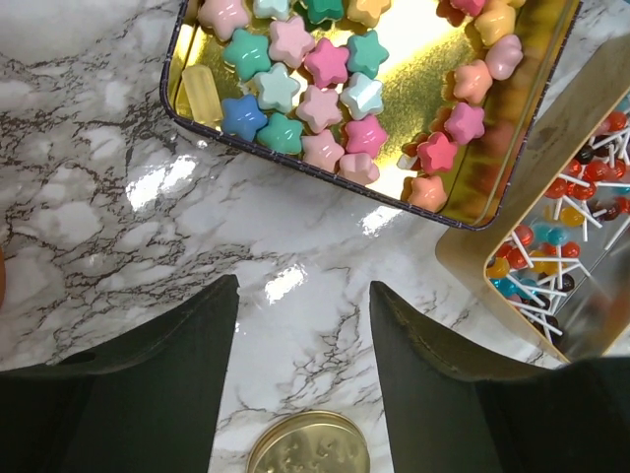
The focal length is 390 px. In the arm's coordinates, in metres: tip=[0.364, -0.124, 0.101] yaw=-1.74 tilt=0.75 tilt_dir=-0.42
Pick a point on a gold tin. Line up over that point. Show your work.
Gold tin: at (316, 440)
Where the gripper would land: (275, 251)
Gap right in the picture ≈ 0.024 m
Gap up in the picture ≈ -0.126 m
Picture right, in the arm's axes = (cos(yaw), sin(yaw)) = (cos(-1.74), sin(-1.74)) = (-0.168, -0.986)
Picture up, in the arm's axes = (-sin(yaw), cos(yaw)) = (0.986, -0.168)
Move = gap right × picture right + gap up × picture up = 0.024 × (-0.168, -0.986) + (-0.126) × (0.986, -0.168) = (-0.128, -0.002) m
Target = tip + move = (0.364, -0.124) + (-0.128, -0.002) = (0.236, -0.126) m
Length of the move = √((-0.128)² + (-0.002)²) = 0.128 m
Lined up to begin with (within 0.02 m)? 0.128 ≥ 0.02, so no
